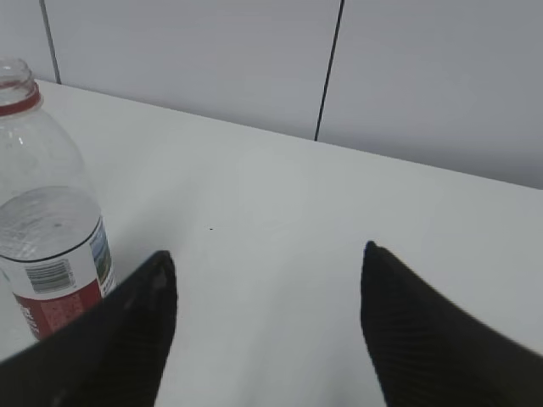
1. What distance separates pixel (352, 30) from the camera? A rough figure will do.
about 50 centimeters
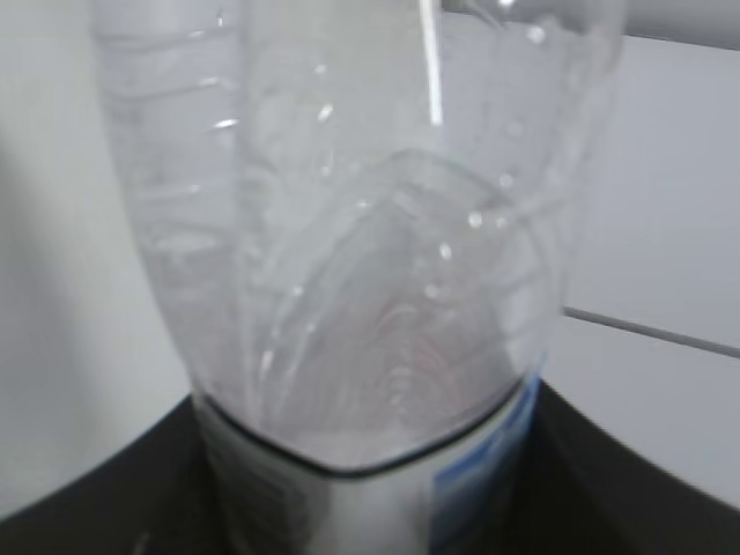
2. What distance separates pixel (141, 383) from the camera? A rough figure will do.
about 31 centimeters
